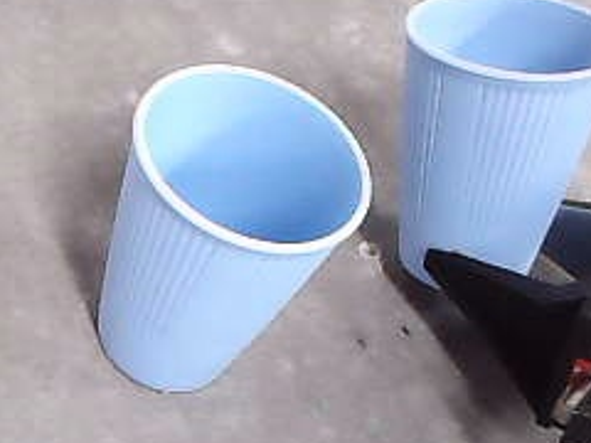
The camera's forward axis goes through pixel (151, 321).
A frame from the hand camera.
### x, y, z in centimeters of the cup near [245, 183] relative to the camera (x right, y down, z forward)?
3.6, -5.4, 43.5

